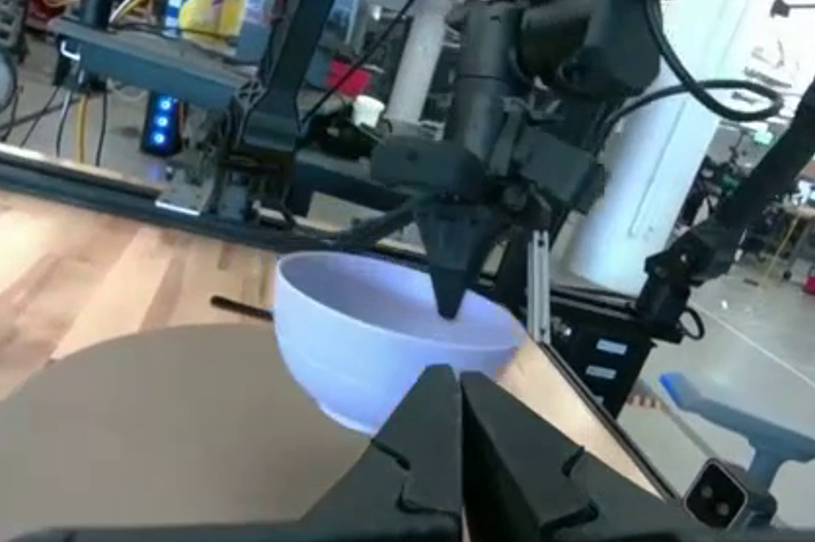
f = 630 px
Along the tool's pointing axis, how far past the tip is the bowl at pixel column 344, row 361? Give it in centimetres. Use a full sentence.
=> The axial distance from the jaws to the bowl at pixel column 344, row 361 is 17.0 centimetres.
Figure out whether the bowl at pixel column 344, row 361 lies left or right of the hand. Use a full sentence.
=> To bring the tool in line with the bowl at pixel column 344, row 361, nudge it left.
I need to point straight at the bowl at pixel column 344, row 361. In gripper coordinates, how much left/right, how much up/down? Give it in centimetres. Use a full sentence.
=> The sideways and vertical offset from the gripper's axis to the bowl at pixel column 344, row 361 is 4.1 centimetres to the left and 7.9 centimetres down.
